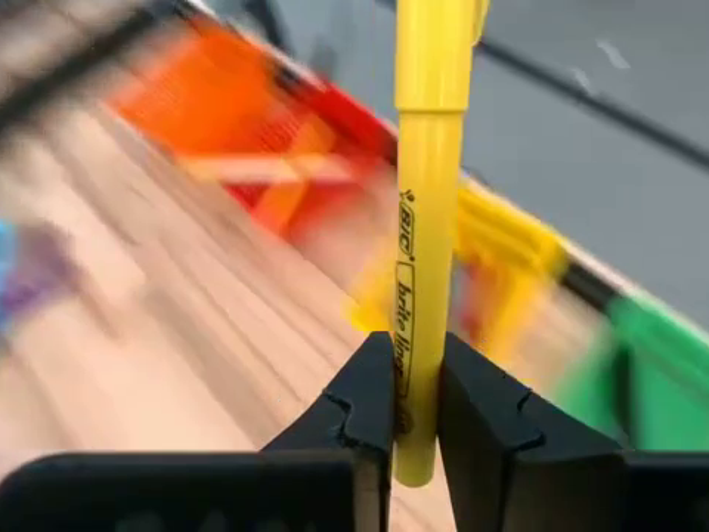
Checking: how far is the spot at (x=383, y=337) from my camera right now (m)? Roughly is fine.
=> 0.10 meters
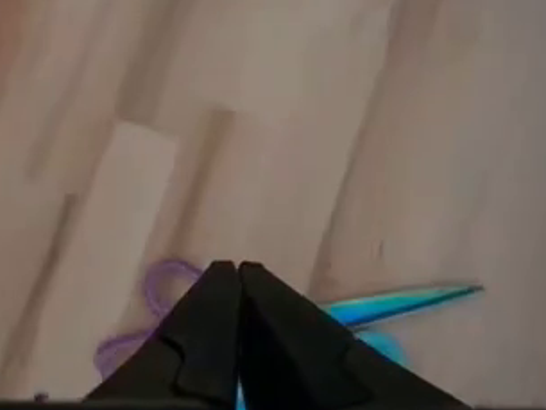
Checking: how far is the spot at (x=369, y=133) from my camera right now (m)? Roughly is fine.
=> 0.34 meters
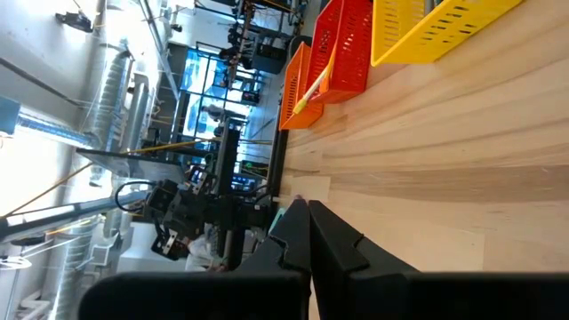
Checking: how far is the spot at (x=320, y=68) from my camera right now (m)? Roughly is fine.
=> 0.48 meters
